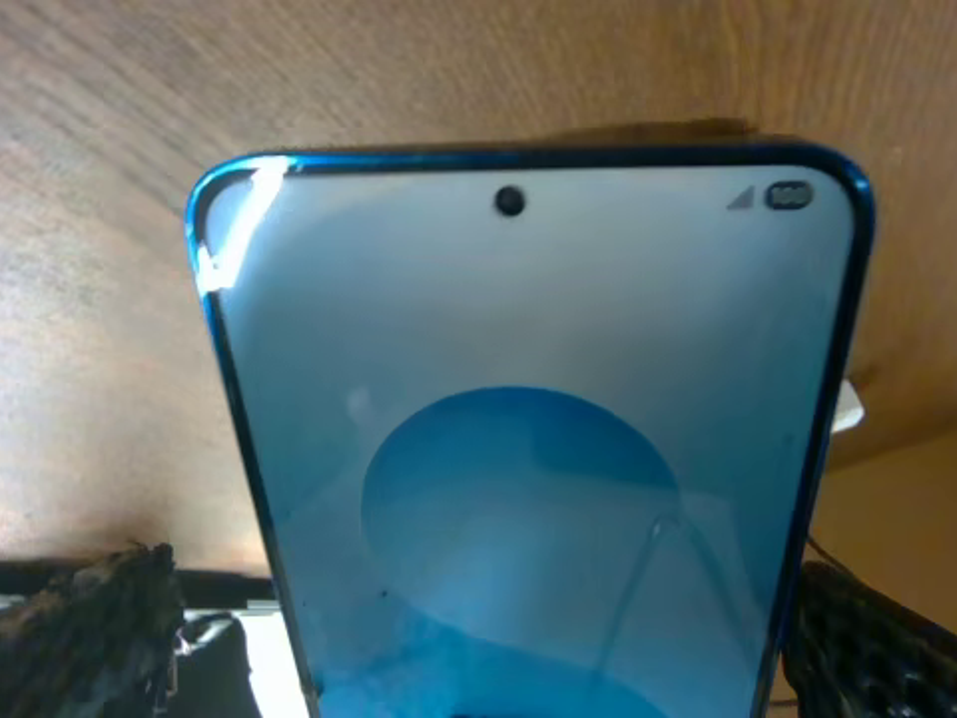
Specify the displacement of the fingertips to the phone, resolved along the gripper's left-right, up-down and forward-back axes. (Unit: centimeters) Right by 0.6 cm, up by 4.1 cm, forward by 0.1 cm
